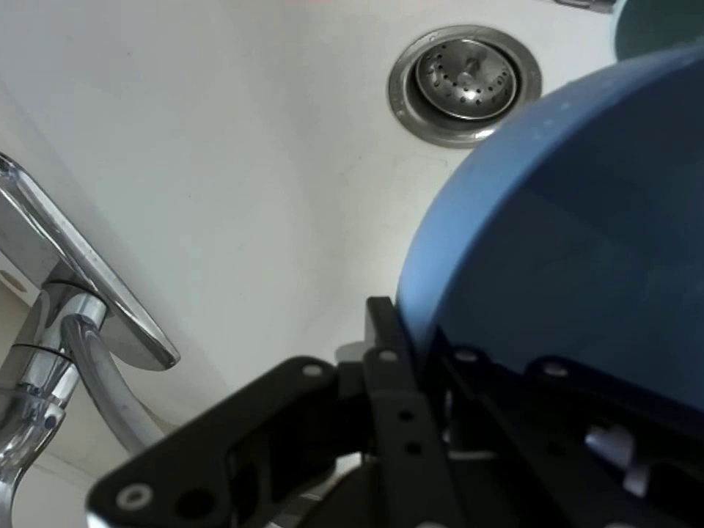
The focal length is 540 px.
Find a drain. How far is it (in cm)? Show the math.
Position in the image: (464, 78)
Endpoints: (403, 125), (515, 40)
Apparent size = √((515 − 403)² + (125 − 40)²) = 141 px
Physical size ≈ 11.3 cm
Depth = focal length × physical size / apparent size = 540 × 11.3 / 141 = 43.3 cm
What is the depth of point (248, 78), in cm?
42.7
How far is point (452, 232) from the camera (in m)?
0.132
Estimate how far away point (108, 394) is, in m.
0.291
